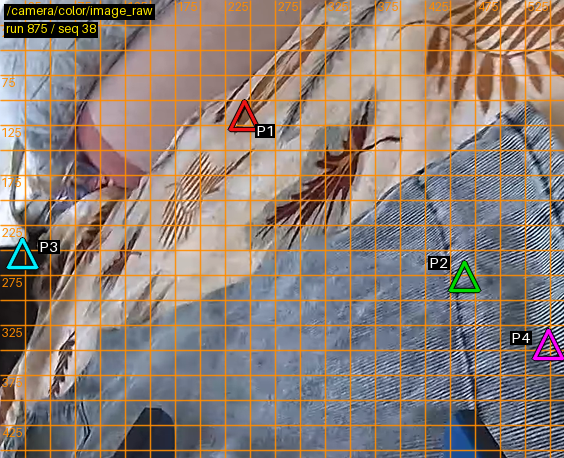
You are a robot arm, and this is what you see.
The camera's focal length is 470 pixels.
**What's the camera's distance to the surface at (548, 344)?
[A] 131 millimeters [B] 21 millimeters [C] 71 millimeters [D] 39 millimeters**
A

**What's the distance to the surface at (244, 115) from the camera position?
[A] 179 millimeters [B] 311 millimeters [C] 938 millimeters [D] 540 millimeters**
D

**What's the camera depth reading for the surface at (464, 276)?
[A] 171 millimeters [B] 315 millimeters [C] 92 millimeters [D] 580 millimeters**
A

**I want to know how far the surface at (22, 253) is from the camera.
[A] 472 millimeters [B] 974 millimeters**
B

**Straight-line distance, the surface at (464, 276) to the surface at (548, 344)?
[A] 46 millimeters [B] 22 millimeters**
A

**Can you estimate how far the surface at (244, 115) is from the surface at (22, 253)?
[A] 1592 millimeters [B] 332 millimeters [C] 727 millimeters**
C

